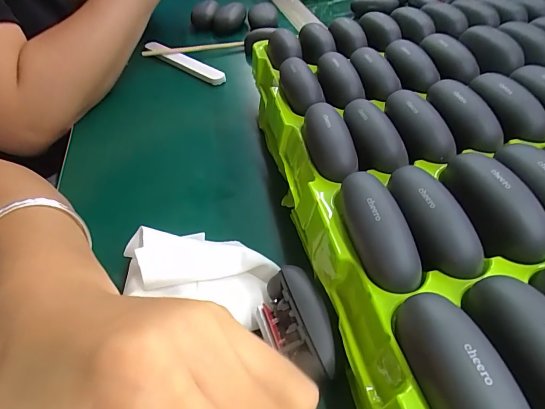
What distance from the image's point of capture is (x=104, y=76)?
0.435 m

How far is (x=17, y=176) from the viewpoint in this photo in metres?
0.277

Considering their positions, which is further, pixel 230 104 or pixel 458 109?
pixel 230 104

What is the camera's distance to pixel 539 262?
0.165 m

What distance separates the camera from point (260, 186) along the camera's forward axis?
0.985 feet

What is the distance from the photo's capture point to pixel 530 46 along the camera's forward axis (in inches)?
11.16

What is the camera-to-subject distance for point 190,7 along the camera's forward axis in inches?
22.41

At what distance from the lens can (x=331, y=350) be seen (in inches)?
7.21

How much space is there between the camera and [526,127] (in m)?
0.224

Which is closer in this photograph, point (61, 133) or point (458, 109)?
point (458, 109)

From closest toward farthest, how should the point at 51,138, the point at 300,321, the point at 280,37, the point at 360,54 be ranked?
the point at 300,321 < the point at 360,54 < the point at 280,37 < the point at 51,138

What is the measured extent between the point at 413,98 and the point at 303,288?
137 millimetres

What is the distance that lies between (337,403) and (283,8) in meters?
0.584

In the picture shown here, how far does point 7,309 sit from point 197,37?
0.526 meters

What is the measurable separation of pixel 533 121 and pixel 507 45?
9.6 centimetres

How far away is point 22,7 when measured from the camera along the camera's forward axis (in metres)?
0.439

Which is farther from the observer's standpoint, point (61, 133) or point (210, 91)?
point (210, 91)

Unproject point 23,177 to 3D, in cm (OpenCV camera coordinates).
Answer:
(-18.9, -2.0, 27.9)

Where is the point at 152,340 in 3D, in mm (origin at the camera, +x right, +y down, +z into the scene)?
(-34, 38, 104)

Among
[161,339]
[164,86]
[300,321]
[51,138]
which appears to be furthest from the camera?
[164,86]

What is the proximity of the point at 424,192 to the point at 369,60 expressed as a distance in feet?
0.479

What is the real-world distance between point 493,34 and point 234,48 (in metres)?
0.305

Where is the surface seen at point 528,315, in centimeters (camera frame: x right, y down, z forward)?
(9.0, 3.9, 13.0)
